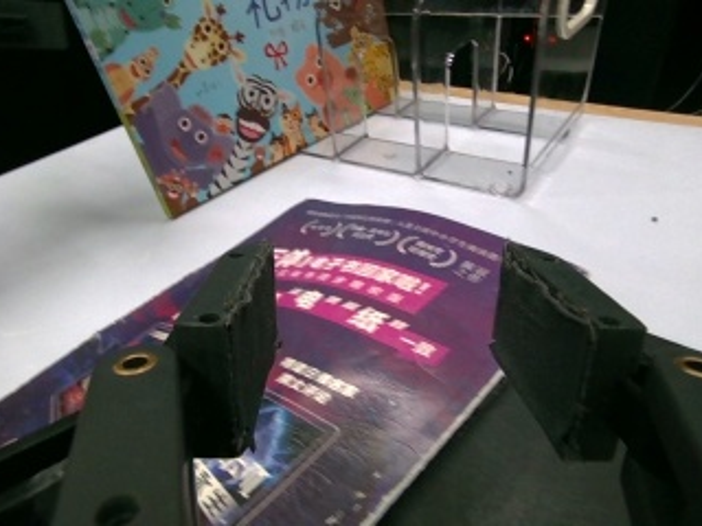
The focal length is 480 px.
The distance from pixel <652, 250> to the cover at <367, 286> is 7 inches.
Between the cover at <367, 286> and pixel <531, 406>, the one that comes first in depth is pixel <531, 406>.
Along the camera's viewing axis, pixel <338, 23> is 14 inches out.
From where the picture was taken, pixel <257, 33> is about 14 inches away.
